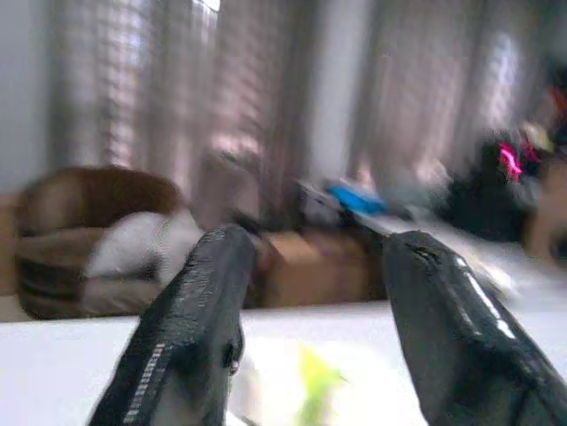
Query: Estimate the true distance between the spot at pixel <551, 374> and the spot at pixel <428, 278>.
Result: 2.5 centimeters
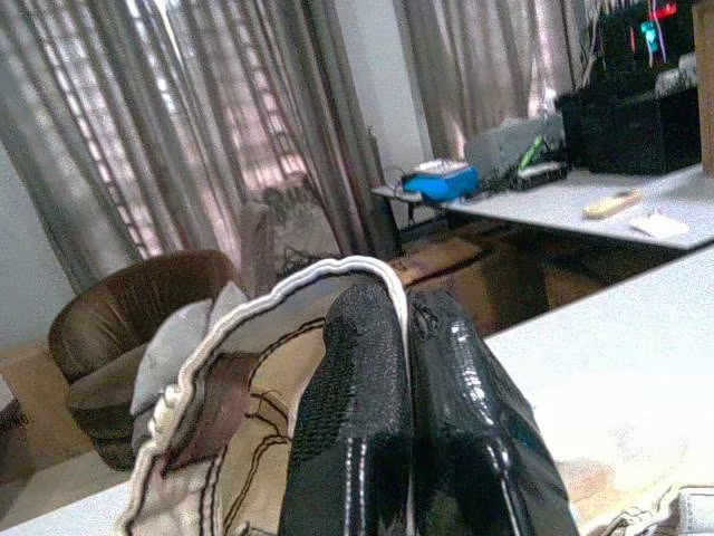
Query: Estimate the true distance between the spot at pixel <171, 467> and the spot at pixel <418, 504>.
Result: 7.8 centimeters
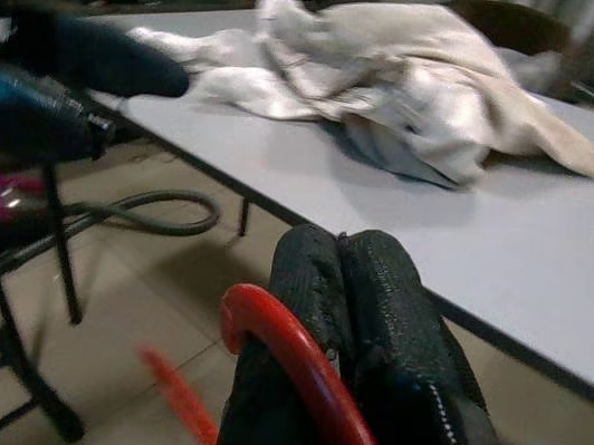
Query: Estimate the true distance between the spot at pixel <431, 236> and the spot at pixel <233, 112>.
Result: 27.2 centimeters
